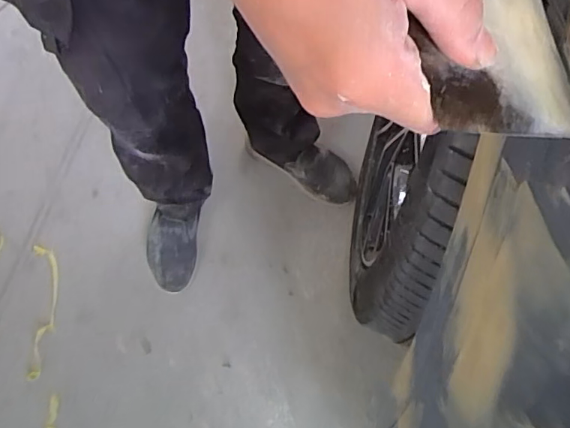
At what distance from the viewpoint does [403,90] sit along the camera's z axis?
0.578 ft

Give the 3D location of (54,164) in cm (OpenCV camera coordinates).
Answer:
(-51.4, -11.0, 109.4)

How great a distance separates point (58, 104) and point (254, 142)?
505 millimetres

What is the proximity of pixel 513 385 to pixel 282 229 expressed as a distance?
2.731ft

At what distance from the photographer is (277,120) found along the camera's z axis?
90.8 centimetres

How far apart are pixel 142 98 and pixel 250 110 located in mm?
328

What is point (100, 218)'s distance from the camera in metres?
1.060

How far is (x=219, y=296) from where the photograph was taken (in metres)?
1.001

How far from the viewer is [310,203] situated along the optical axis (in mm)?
1094

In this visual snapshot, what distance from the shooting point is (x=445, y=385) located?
0.322 meters

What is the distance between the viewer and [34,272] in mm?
1004

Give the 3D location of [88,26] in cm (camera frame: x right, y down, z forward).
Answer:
(-20.3, -19.3, 50.8)

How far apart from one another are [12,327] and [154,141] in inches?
20.45

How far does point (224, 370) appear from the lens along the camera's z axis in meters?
0.960

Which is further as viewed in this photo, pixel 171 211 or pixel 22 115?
pixel 22 115

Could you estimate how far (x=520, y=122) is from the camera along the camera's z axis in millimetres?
204

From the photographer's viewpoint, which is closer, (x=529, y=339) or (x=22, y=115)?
(x=529, y=339)

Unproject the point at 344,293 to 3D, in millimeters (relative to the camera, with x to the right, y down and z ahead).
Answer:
(121, 163, 1011)

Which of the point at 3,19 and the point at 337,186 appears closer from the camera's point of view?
the point at 337,186

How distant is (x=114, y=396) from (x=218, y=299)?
0.265 m

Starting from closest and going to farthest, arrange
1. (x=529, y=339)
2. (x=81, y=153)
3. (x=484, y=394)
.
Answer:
(x=529, y=339)
(x=484, y=394)
(x=81, y=153)

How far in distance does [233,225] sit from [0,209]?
50.4 cm

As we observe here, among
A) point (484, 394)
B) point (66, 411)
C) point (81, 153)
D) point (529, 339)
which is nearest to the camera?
point (529, 339)
